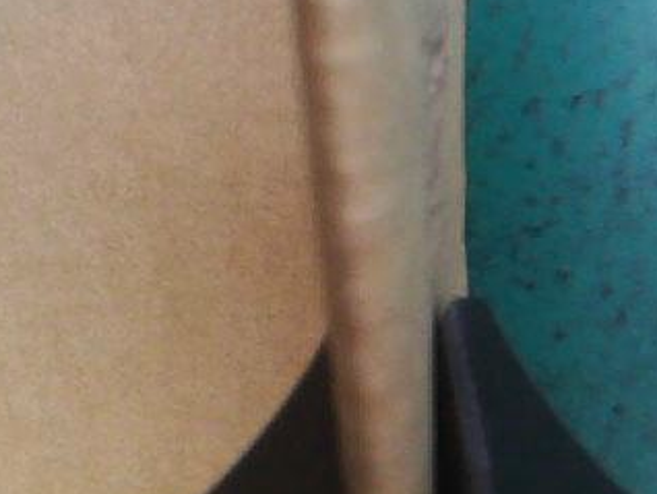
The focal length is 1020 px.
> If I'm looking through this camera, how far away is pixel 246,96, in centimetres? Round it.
Approx. 17 centimetres
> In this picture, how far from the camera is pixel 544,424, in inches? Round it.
Approx. 4 inches
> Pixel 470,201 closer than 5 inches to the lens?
No
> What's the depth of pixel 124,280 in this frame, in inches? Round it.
Approx. 7 inches
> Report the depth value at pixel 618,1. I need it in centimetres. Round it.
Approx. 20 centimetres
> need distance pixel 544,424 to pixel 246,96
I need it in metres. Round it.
Approx. 0.09 metres
